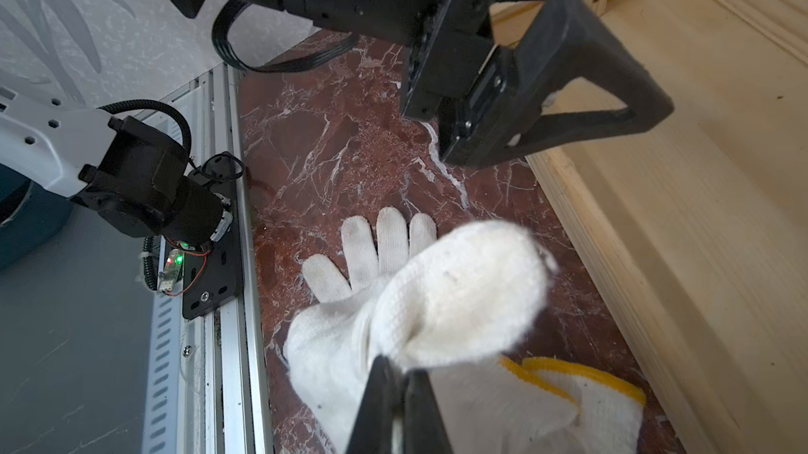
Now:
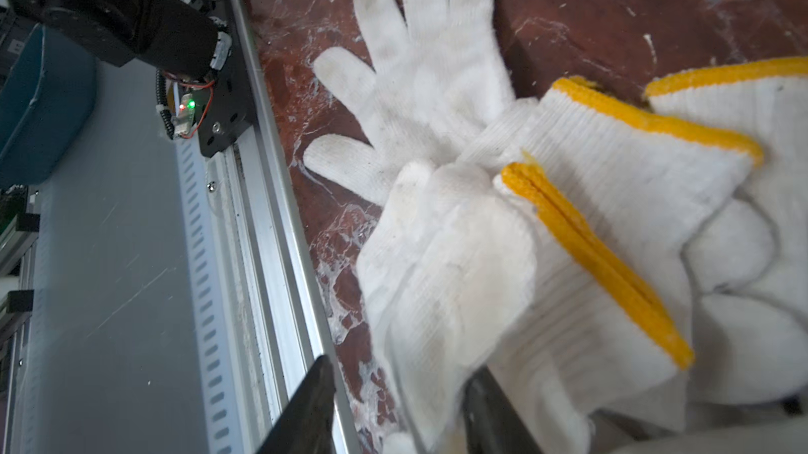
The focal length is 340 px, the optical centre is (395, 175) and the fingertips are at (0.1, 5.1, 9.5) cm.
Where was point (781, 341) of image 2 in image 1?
out of view
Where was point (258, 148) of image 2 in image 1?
[238, 322]
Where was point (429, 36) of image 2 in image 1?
[392, 272]
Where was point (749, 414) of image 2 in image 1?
out of view
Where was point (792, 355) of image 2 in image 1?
out of view
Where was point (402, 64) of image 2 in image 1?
[370, 287]
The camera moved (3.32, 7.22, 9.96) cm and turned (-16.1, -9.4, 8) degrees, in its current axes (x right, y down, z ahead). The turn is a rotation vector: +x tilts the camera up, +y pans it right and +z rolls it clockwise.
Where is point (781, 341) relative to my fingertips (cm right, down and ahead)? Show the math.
Match in image 1: out of view, so can't triangulate
Estimated depth ≈ 9.8 cm
Right of the camera ≈ 11.2 cm
Down from the camera ≈ 4.4 cm
Offset = (right, down, depth) − fingertips = (11.2, 4.4, 9.8) − (0.1, 5.1, 9.5) = (11.1, -0.7, 0.3) cm
Between the fingers? no
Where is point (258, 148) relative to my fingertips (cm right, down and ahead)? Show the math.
Match in image 1: (238, 322)
Lens distortion: small, but non-square pixels can throw off triangulation
Estimated depth ≈ 28.9 cm
Right of the camera ≈ -11.6 cm
Down from the camera ≈ -2.1 cm
Offset = (right, down, depth) − fingertips = (-11.6, -2.1, 28.9) − (0.1, 5.1, 9.5) = (-11.7, -7.2, 19.4) cm
Between the fingers? no
